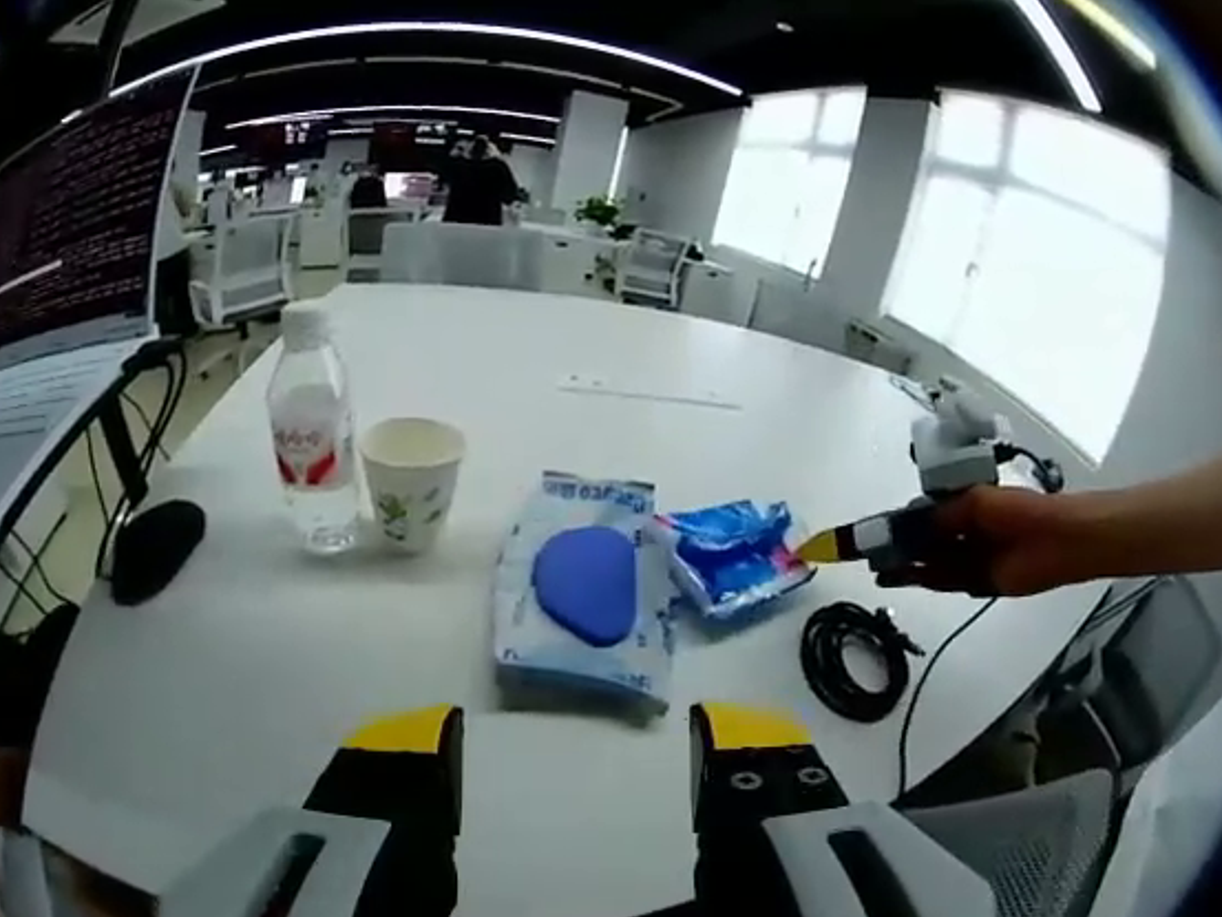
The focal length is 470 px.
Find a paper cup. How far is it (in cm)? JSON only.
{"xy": [414, 513], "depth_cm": 29.8}
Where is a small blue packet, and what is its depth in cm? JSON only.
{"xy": [732, 564], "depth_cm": 34.0}
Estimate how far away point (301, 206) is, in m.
2.63
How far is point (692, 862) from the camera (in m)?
0.18
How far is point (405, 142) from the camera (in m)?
2.42
